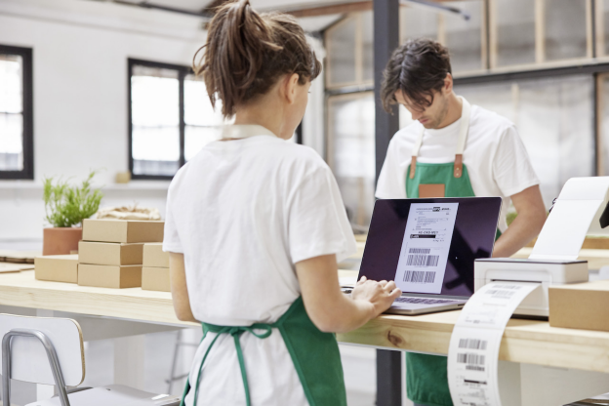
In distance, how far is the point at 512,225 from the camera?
82.6 inches

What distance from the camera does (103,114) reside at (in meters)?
7.70

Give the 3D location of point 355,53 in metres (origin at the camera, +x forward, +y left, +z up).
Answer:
(9.23, -0.68, 2.00)

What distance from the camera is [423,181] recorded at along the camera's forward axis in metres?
2.28

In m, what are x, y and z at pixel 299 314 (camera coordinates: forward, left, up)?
(1.21, 0.01, -0.20)

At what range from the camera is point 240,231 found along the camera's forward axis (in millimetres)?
1161

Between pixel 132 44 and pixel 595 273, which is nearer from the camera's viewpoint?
pixel 595 273

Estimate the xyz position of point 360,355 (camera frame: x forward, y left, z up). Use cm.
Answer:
(539, -44, -119)

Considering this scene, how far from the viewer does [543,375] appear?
157cm

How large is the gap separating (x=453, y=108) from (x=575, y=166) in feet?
18.8

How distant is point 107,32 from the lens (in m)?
7.73

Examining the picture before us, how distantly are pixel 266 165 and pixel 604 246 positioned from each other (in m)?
3.50

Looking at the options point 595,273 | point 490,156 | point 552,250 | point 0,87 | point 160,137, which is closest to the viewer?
point 552,250

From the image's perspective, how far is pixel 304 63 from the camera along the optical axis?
1.23 meters

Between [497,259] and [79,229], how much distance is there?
5.86ft

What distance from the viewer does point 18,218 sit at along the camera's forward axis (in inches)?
275

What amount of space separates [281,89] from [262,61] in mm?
68

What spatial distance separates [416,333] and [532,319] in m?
0.21

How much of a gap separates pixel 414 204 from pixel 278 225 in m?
0.56

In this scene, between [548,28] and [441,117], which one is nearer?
[441,117]

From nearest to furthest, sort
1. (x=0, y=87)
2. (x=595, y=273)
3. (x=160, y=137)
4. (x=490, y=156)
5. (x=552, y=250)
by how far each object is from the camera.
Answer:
1. (x=552, y=250)
2. (x=490, y=156)
3. (x=595, y=273)
4. (x=0, y=87)
5. (x=160, y=137)

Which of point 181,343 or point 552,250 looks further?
point 181,343

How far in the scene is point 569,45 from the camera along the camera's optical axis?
7.49 m
